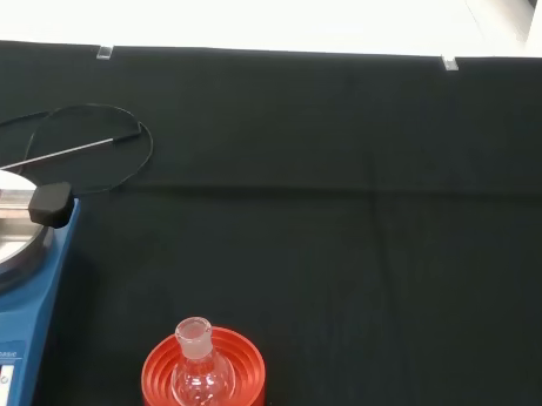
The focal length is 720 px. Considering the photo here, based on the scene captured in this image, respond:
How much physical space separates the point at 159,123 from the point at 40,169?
0.517ft

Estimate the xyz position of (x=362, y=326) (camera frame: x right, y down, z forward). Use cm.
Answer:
(8.4, 11.4, 65.1)

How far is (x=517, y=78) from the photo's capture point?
102.5cm

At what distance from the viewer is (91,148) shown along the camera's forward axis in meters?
0.85

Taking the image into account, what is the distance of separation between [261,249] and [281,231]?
3.5cm

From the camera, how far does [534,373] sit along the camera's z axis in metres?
0.61

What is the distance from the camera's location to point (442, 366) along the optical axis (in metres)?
0.62

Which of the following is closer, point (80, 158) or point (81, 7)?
point (80, 158)

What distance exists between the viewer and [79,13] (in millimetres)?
2255

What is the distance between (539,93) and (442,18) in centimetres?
145.2

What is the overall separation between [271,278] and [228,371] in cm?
15.6

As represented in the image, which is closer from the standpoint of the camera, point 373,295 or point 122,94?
point 373,295

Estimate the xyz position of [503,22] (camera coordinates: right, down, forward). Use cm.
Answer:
(75.4, -58.4, 234.7)

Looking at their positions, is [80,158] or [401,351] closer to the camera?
[401,351]

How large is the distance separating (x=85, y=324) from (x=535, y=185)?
522mm

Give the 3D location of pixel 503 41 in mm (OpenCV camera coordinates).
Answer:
(721, -501, 2243)

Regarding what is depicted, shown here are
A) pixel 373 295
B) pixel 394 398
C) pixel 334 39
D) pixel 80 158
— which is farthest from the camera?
pixel 334 39

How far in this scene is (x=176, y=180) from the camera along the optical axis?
81.1cm

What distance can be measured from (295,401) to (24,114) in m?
0.53

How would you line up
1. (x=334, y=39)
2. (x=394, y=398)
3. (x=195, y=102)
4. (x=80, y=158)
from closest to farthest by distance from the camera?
1. (x=394, y=398)
2. (x=80, y=158)
3. (x=195, y=102)
4. (x=334, y=39)

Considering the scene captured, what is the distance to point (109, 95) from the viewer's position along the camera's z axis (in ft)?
3.11

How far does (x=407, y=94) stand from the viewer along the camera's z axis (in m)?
0.98

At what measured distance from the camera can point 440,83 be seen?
1.00 meters
